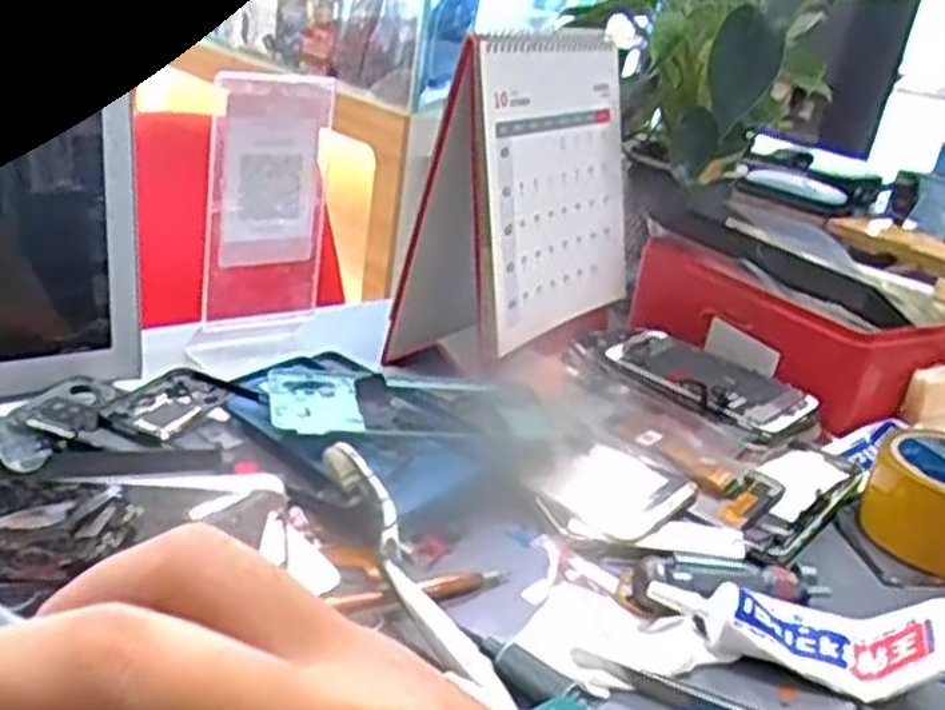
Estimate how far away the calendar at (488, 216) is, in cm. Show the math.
Edges: (502, 33), (502, 357)
Actual size across the line of sight ≈ 23.8 cm
Apparent size = 357 - 33 = 324 px
Focal length ≈ 990 px
Depth = focal length × actual size / apparent size = 990 × 23.8 / 324 = 72.7 cm
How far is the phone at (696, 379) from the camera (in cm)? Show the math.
Edges: (613, 343), (808, 429)
Actual size across the line of sight ≈ 14.5 cm
Apparent size = √((808 - 613)² + (429 - 343)²) = 213 px
Depth = focal length × actual size / apparent size = 990 × 14.5 / 213 = 67.4 cm
